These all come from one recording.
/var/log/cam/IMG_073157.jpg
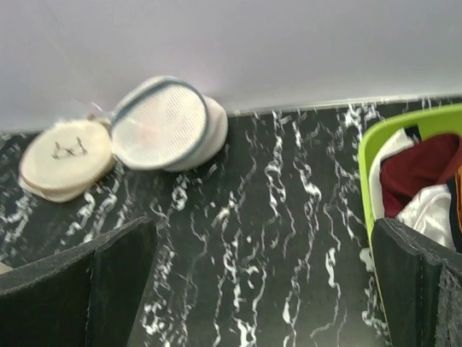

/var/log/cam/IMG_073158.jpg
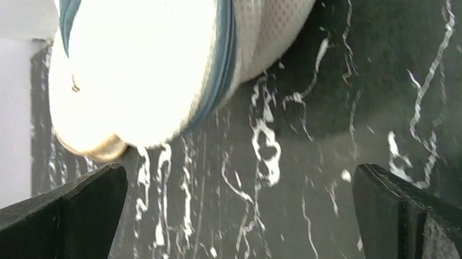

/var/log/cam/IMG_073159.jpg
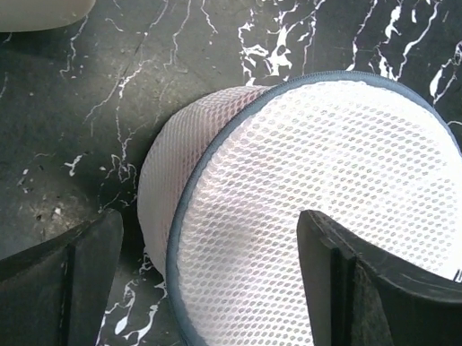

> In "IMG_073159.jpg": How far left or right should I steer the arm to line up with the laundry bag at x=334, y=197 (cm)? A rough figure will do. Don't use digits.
six centimetres right
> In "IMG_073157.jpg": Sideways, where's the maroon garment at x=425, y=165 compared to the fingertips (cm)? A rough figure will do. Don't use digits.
eighteen centimetres right
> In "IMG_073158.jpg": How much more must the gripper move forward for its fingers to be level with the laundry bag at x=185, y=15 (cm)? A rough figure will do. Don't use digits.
seven centimetres
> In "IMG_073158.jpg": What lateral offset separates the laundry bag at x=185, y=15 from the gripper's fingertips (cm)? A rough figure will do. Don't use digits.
two centimetres left
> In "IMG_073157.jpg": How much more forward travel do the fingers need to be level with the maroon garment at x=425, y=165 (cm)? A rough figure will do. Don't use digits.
twenty-one centimetres
